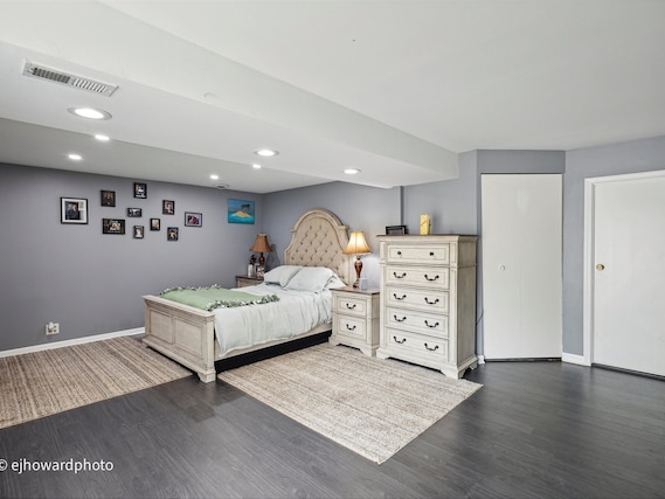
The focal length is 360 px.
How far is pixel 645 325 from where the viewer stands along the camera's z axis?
11.0 ft

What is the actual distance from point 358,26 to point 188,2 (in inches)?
29.1

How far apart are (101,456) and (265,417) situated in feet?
3.36

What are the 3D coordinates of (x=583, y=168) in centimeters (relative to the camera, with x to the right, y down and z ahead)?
(262, -84, 363)

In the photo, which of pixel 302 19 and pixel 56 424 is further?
pixel 56 424

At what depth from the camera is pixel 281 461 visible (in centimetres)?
217

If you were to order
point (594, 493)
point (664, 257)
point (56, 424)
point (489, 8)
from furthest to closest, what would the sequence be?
point (664, 257)
point (56, 424)
point (594, 493)
point (489, 8)

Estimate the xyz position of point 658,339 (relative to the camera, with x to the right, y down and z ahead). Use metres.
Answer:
(3.09, 0.85, 3.28)

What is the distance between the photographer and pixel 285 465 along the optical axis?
2.13 m

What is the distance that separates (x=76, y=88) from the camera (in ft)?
5.60

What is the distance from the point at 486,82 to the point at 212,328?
3.07 m

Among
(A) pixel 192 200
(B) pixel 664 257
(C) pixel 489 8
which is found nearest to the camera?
(C) pixel 489 8

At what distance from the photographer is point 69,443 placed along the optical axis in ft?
7.92

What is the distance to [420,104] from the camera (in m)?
2.59

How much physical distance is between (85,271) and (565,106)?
561cm

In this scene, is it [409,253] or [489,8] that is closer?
[489,8]

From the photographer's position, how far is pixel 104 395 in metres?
3.13

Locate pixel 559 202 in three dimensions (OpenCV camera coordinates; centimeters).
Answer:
(242, -50, 374)

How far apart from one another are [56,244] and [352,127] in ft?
13.8

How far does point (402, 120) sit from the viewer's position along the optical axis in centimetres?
293

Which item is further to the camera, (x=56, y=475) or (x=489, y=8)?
(x=56, y=475)

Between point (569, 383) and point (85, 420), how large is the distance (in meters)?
4.03

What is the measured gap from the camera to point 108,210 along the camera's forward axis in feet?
16.5
